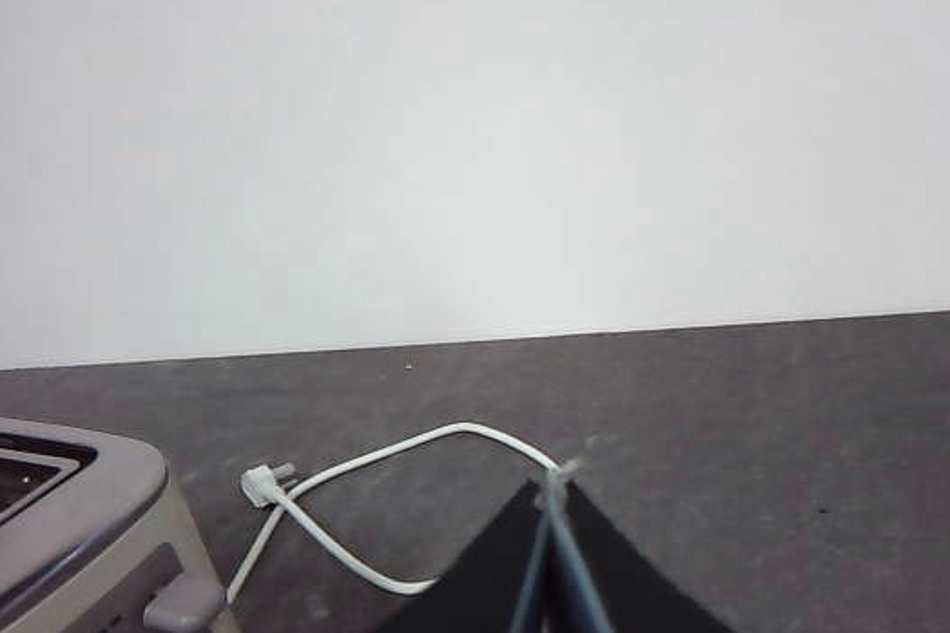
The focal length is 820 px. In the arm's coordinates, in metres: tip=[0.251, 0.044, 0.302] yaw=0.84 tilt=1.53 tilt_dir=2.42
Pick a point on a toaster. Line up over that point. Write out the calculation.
Toaster: pixel (60, 541)
Where the gripper would land: below the picture
Error right in the picture ~ -0.221 m
Error up in the picture ~ 0.161 m
Picture right, in the arm's axes = (cos(yaw), sin(yaw)) = (cos(0.84), sin(0.84)) = (0.667, 0.745)
Picture up, in the arm's axes = (-sin(yaw), cos(yaw)) = (-0.745, 0.667)
Move = error right * picture right + error up * picture up = -0.221 * (0.667, 0.745) + 0.161 * (-0.745, 0.667) = (-0.267, -0.057) m
New position = tip + move = (0.251, 0.044) + (-0.267, -0.057) = (-0.016, -0.013) m
Length of the move = sqrt((-0.267)**2 + (-0.057)**2) = 0.273 m
Lined up to begin with (within 0.02 m)? 0.273 >= 0.02, so no
